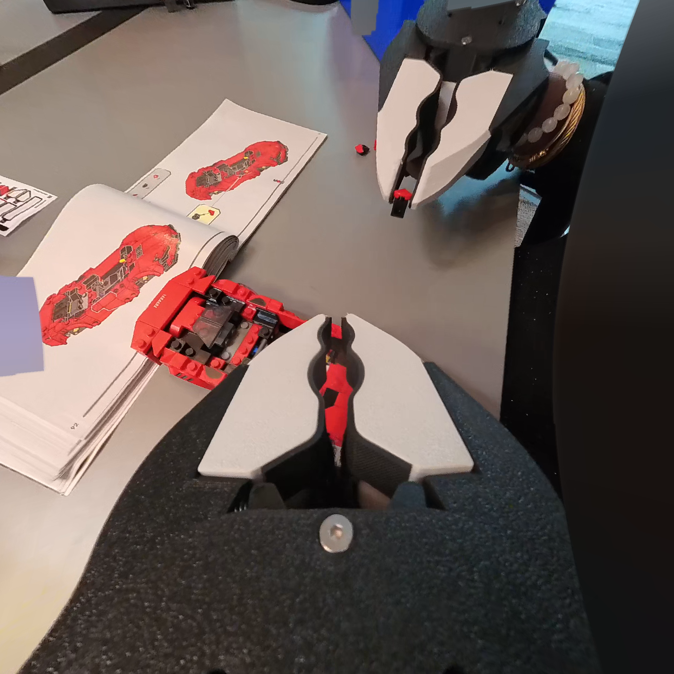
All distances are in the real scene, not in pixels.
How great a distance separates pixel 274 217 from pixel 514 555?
0.879 feet

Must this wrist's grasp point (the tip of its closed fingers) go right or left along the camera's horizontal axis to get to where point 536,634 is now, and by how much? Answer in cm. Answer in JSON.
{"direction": "right", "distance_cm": 2.8}

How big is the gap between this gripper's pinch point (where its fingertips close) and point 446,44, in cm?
18.4

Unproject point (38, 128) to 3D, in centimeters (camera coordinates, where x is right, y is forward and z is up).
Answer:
(-30.5, 28.9, 21.3)

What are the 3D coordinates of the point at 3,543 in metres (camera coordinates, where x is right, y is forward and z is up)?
(-0.171, 0.145, -0.106)

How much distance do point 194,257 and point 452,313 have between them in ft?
0.649

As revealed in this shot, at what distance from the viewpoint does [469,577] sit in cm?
4.4

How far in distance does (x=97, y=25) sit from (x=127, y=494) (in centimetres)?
63.6

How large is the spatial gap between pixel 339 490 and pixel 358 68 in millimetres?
498

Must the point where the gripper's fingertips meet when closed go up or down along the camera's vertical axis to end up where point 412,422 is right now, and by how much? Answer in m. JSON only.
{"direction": "down", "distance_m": 0.031}

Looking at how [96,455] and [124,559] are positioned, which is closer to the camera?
[124,559]

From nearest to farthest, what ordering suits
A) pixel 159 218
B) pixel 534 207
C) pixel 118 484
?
pixel 118 484 → pixel 159 218 → pixel 534 207

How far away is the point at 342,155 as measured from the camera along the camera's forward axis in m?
0.298

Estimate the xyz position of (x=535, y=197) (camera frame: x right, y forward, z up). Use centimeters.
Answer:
(24.0, 34.2, 16.9)

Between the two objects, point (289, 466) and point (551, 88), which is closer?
point (289, 466)

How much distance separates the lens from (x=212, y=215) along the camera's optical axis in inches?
9.88

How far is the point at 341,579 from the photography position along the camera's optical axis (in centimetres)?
4.4

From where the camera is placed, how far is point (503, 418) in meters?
0.202

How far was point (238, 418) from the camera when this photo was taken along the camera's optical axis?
7.7 centimetres

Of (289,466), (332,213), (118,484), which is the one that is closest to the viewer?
(289,466)

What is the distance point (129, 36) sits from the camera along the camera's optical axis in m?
0.382

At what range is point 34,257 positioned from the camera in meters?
0.211

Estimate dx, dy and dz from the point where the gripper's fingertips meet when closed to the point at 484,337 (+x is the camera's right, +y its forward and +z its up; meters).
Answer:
(0.112, 0.069, -0.009)

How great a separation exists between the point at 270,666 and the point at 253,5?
2.340 feet

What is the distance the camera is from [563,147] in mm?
249

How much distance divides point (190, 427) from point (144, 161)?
31.8cm

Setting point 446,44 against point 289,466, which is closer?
point 289,466
